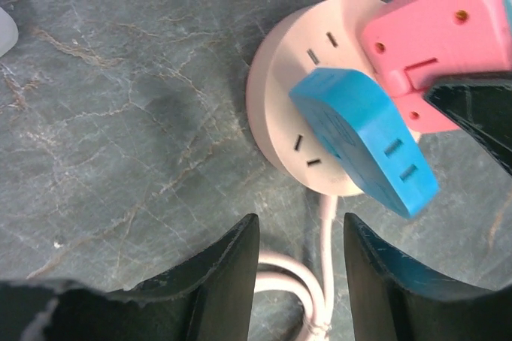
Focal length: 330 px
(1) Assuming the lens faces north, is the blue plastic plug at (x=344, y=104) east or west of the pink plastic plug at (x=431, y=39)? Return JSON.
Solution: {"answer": "west"}
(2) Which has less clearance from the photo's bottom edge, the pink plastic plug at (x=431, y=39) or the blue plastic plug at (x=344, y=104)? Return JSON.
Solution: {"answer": "the blue plastic plug"}
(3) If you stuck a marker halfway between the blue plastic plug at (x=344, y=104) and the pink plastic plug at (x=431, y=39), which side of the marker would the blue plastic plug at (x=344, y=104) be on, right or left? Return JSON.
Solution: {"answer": "left"}
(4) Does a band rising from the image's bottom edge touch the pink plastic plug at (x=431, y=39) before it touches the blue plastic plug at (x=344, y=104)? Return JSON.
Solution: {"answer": "no"}
